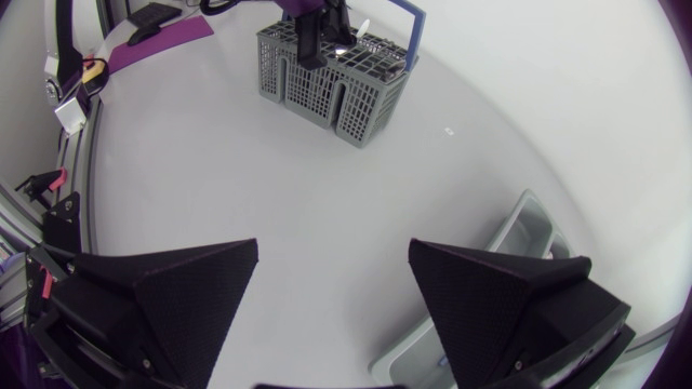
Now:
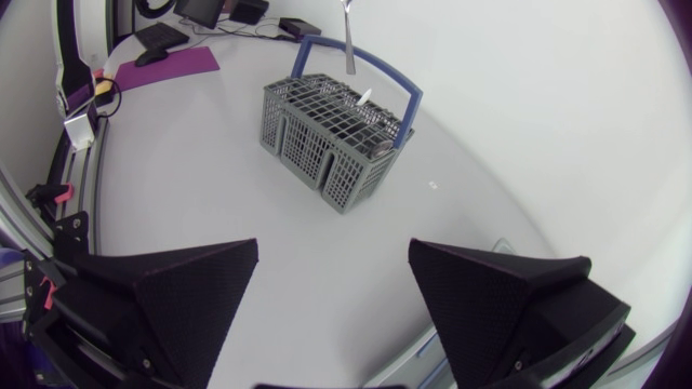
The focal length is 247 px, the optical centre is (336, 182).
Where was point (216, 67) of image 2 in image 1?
[210, 32]
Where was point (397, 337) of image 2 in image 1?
[415, 303]
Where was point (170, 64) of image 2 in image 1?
[163, 37]
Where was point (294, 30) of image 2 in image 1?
out of view
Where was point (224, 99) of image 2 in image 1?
[218, 60]
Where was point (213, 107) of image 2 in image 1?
[207, 69]
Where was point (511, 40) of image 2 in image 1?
out of view
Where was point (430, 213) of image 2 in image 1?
[448, 160]
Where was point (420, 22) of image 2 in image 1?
out of view
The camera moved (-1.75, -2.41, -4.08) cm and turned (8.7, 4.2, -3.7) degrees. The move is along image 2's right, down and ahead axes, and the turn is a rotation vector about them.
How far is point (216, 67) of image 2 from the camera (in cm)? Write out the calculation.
Match in image 1: (210, 32)
Lens distortion: too large to triangulate
Estimated depth ≈ 61.4 cm
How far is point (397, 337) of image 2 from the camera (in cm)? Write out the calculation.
Match in image 1: (415, 303)
Lens distortion: too large to triangulate
Estimated depth ≈ 27.1 cm
